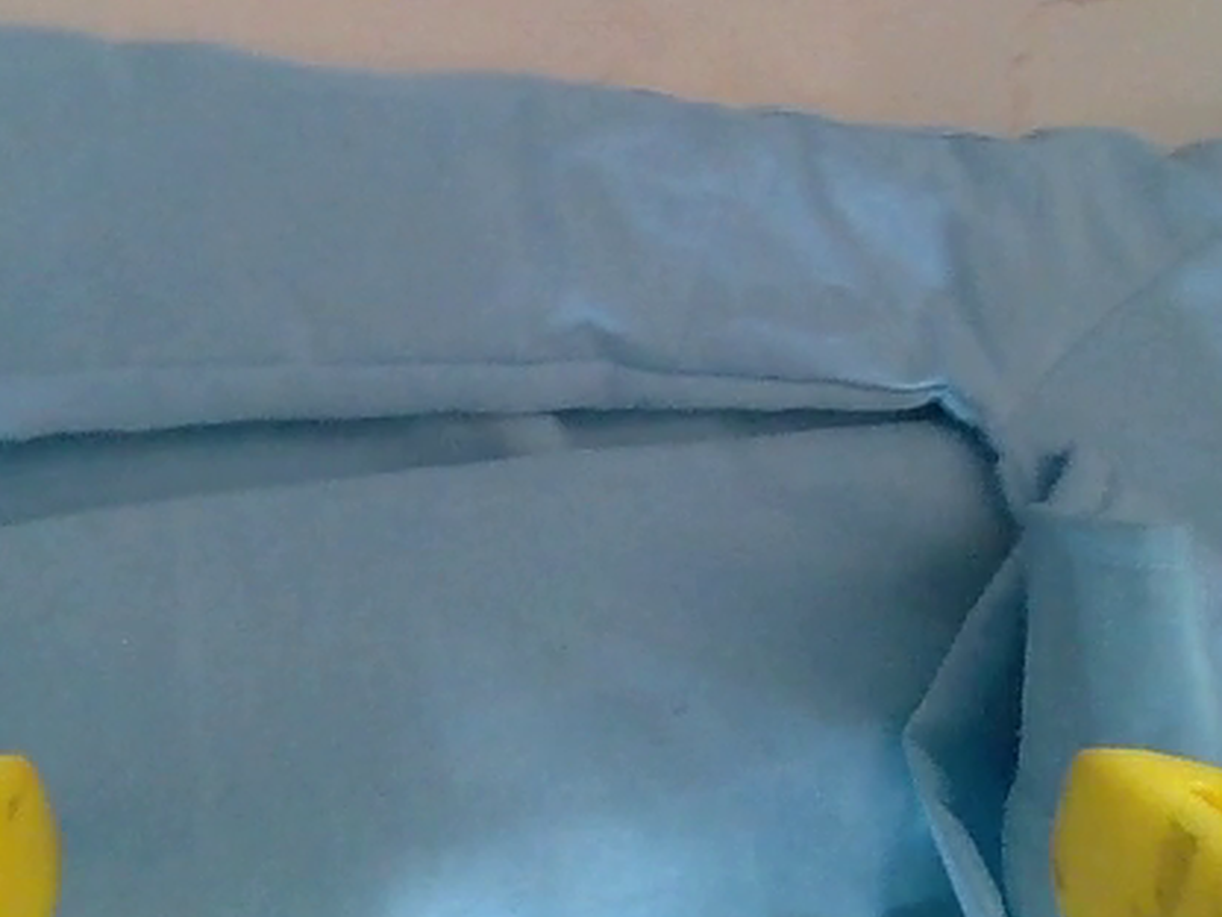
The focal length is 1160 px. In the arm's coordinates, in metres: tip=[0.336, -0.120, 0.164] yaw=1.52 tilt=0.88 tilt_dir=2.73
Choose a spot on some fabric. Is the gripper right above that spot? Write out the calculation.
Fabric: pixel (553, 559)
Spot straight below the gripper: (265, 816)
Offset right in the picture: about 0.056 m
Offset up in the picture: about 0.051 m
Picture right, in the arm's axes = (cos(yaw), sin(yaw)) = (cos(1.52), sin(1.52)) = (0.051, 0.999)
Picture up, in the arm's axes = (-sin(yaw), cos(yaw)) = (-0.999, 0.051)
Move = offset right * picture right + offset up * picture up = 0.056 * (0.051, 0.999) + 0.051 * (-0.999, 0.051) = (-0.048, 0.059) m
Goal = tip + move = (0.336, -0.120) + (-0.048, 0.059) = (0.288, -0.061) m
Distance to move = sqrt((-0.048)^2 + 0.059^2) = 0.076 m
Lined up (within 0.02 m)? 0.076 >= 0.02, so no
